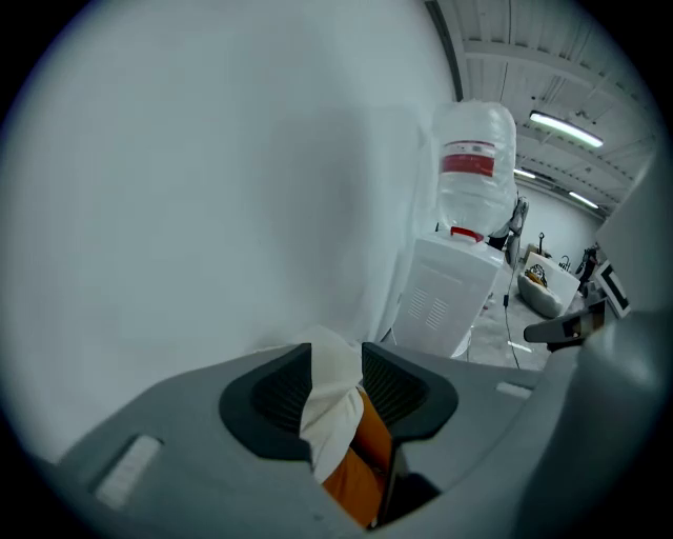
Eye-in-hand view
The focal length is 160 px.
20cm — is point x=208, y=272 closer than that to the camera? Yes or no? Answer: Yes
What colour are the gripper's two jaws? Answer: The jaws are black.
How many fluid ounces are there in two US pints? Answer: 32 fluid ounces
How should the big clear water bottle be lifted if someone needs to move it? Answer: With both hands, keeping it steady
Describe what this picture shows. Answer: A gripper with dark jaws is in front of a pale wall with some white cloth between the jaws, and a water dispenser with an upturned bottle stands to the right in a large room.
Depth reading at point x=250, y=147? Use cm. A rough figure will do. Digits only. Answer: 12
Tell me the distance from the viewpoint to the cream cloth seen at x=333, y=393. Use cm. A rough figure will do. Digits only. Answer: 14
